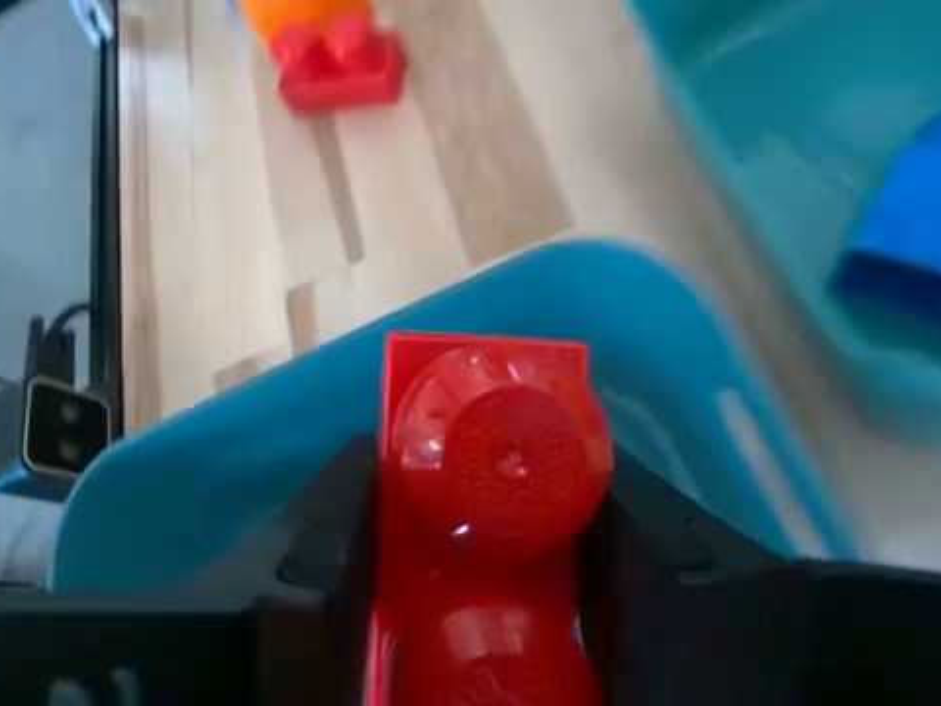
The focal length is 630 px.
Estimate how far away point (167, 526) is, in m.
0.224
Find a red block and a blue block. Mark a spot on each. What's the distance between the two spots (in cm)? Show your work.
Red block: at (346, 61), depth ≈ 30.4 cm
Blue block: at (924, 263), depth ≈ 17.4 cm
Gap in the image plane ≈ 20.7 cm
Depth gap = 30.4 − 17.4 = 13.0 cm
Straight-line distance = √(gap in the image plane² + depth gap²) = √(20.7² + 13.0²) = 24.4 cm
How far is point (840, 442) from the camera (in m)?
0.195
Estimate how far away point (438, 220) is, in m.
0.283
